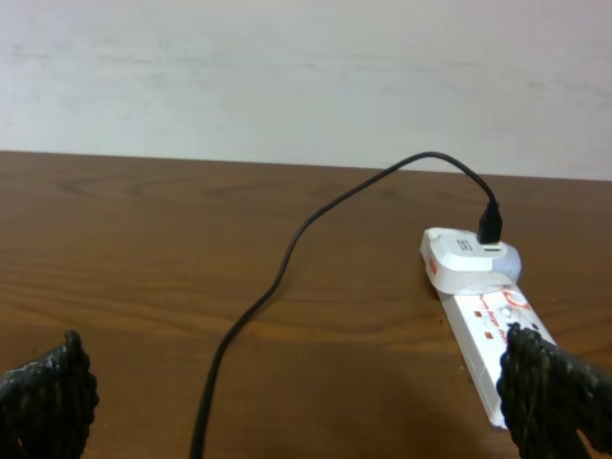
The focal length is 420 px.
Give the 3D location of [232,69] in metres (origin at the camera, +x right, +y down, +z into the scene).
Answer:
(-0.099, -0.215, 0.551)

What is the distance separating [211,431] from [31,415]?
201mm

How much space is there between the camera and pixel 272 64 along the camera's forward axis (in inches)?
21.54

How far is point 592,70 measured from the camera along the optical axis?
552 millimetres

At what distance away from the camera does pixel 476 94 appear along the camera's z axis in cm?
56.8

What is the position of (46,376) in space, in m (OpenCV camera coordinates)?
(-0.051, 0.029, 0.078)

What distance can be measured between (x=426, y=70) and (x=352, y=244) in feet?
0.91

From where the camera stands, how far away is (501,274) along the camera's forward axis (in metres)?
0.33

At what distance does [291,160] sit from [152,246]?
0.27 metres

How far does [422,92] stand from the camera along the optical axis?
1.857 ft

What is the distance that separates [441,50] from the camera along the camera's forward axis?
539 mm

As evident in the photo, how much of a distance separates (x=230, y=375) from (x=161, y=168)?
1.257 feet

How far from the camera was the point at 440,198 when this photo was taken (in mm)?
528

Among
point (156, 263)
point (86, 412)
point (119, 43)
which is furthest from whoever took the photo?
point (119, 43)

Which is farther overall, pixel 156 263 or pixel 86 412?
pixel 156 263

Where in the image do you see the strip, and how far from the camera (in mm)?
[485, 306], 326 mm

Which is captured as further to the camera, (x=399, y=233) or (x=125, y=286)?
(x=399, y=233)

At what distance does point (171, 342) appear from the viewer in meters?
0.31

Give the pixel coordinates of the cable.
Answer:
[273,291]
